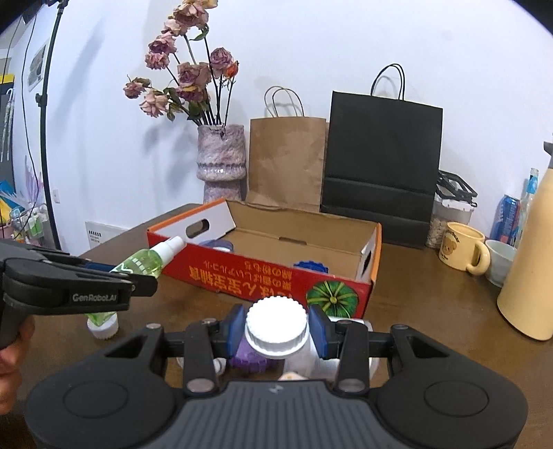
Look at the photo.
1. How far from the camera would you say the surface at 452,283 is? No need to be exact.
around 0.39 m
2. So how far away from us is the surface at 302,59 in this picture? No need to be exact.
around 0.54 m
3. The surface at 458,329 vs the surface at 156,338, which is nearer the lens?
the surface at 156,338
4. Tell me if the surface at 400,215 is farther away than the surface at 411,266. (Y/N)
Y
